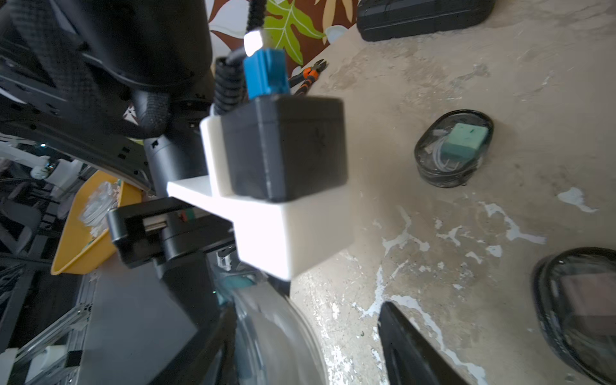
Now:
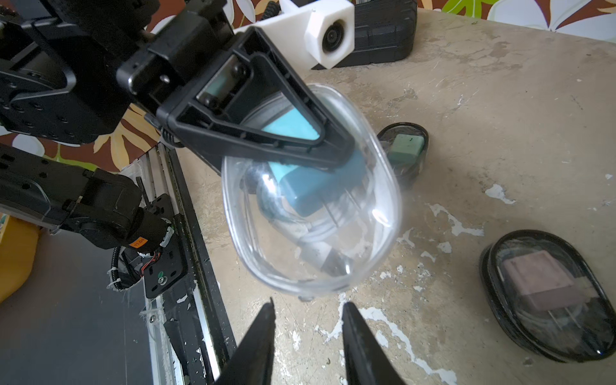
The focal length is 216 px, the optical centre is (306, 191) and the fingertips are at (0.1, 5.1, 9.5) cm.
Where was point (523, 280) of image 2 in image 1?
[582, 300]
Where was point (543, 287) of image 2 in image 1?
[604, 312]
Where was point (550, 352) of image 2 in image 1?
[596, 376]
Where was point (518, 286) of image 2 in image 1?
[574, 305]
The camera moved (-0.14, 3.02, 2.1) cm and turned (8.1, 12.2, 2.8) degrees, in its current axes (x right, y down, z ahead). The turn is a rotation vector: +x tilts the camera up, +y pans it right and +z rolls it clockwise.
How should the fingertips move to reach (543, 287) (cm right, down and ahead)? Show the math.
Same point in image 1: (604, 312)
Lens distortion: small, but non-square pixels can throw off triangulation
Depth by eye ~ 19.9 cm
Right of the camera ~ 21.9 cm
Down from the camera ~ 8.3 cm
Offset = (right, down, depth) - fingertips = (21.9, 8.3, 19.9) - (0.1, 5.1, 9.5) = (21.8, 3.2, 10.4) cm
Between the fingers? no
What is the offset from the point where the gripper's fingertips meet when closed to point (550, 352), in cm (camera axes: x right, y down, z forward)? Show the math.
Same point in image 1: (596, 376)
Lens distortion: small, but non-square pixels can throw off triangulation
Depth by eye ~ 17.6 cm
Right of the camera ~ 19.9 cm
Down from the camera ~ 12.2 cm
Offset = (right, down, depth) - fingertips = (19.9, 12.2, 17.6) - (0.1, 5.1, 9.5) = (19.8, 7.1, 8.1) cm
Between the fingers? no
